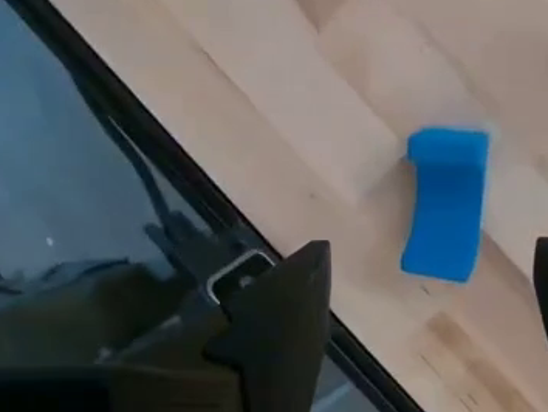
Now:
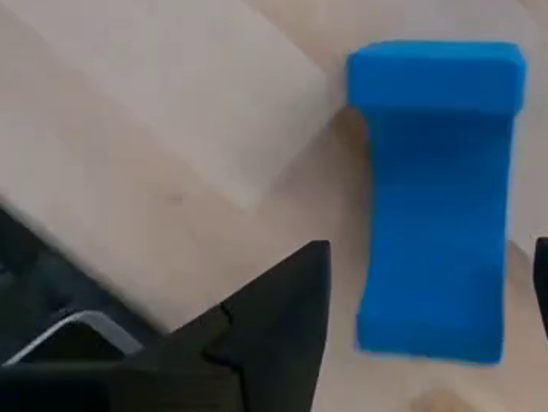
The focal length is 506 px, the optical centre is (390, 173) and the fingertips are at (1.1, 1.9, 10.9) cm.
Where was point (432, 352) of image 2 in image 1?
[436, 271]
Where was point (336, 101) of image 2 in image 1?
[401, 153]
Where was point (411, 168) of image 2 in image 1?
[434, 187]
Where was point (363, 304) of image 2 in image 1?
[405, 251]
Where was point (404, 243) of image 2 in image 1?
[428, 222]
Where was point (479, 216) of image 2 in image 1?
[464, 211]
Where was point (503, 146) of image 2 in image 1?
[480, 180]
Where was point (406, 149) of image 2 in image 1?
[432, 178]
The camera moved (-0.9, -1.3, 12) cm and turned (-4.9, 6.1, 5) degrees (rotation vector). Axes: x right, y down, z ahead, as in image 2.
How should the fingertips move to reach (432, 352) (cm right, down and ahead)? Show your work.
Match in image 1: (436, 271)
Lens distortion: small
Without the rotation = (436, 271) rotated by (4.9, -6.1, -5) degrees = (388, 224)
Disparity in y = 224 − 352 = -128 px
Pixels from centre = 224 − 173 = 51 px
Depth = (focal length × move down − pixels from centre × move ahead) ÷ disparity = (506 × (-1.3) − 51 × 12) ÷ (-128) = (-657.8 − 612) ÷ (-128) = -1269.8 ÷ (-128) = 9.9 cm
Right of the camera = (x − centre x) × depth ÷ focal length = (432 − 390) × 9.9 ÷ 506 = 0.8 cm
Down from the camera = (y − centre y) × depth ÷ focal length = (352 − 173) × 9.9 ÷ 506 = 3.5 cm
Offset = (right, down, depth) − fingertips = (0.8, 3.5, 9.9) − (1.1, 1.9, 10.9) = (-0.3, 1.6, -1.0) cm
Between the fingers? maybe
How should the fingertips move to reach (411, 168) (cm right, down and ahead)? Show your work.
Match in image 1: (434, 187)
Lens distortion: small
Without the rotation = (434, 187) rotated by (4.9, -6.1, -5) degrees = (379, 142)
Disparity in x = 379 − 411 = -32 px
Pixels from centre = 379 − 390 = -11 px
Depth = (focal length × move right − pixels from centre × move ahead) ÷ disparity = (506 × (-0.9) − (-11) × 12) ÷ (-32) = (-455.4 − (-132)) ÷ (-32) = -323.4 ÷ (-32) = 10.1 cm
Right of the camera = (x − centre x) × depth ÷ focal length = (411 − 390) × 10.1 ÷ 506 = 0.4 cm
Down from the camera = (y − centre y) × depth ÷ focal length = (168 − 173) × 10.1 ÷ 506 = -0.1 cm
Offset = (right, down, depth) − fingertips = (0.4, -0.1, 10.1) − (1.1, 1.9, 10.9) = (-0.7, -2.0, -0.8) cm
Between the fingers? no
